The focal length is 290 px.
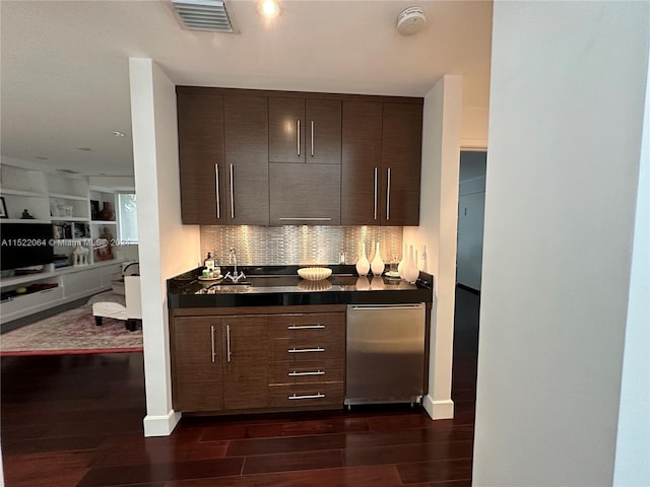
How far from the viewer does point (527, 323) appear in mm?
852

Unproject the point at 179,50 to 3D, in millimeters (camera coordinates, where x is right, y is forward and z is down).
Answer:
(-867, 1704, -1151)

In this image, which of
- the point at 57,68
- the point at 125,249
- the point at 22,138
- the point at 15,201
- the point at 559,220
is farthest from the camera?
the point at 125,249

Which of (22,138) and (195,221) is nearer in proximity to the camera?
(195,221)

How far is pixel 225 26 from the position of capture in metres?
1.48

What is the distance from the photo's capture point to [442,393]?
2.17m

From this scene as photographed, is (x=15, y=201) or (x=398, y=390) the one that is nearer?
(x=398, y=390)

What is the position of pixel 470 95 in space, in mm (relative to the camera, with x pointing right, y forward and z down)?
(1150, 2260, -1166)

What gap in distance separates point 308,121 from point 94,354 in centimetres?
339

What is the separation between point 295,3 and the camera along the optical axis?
1351 millimetres

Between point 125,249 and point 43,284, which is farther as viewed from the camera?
point 125,249

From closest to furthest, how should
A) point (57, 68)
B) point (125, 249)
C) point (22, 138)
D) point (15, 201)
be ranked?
point (57, 68) → point (22, 138) → point (15, 201) → point (125, 249)

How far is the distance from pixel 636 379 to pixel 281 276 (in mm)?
2369

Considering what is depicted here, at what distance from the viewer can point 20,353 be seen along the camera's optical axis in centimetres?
316

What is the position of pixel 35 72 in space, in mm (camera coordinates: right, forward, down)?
(-1950, 1927, -1151)

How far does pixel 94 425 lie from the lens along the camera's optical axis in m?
2.06

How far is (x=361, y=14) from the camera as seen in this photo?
1.41 m

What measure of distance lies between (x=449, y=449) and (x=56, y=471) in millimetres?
2386

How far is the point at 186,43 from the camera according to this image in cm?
164

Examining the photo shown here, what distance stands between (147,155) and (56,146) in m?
3.17

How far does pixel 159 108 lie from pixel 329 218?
4.67 ft

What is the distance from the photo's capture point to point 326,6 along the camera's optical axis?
1.36 meters

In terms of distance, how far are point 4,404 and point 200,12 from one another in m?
3.25
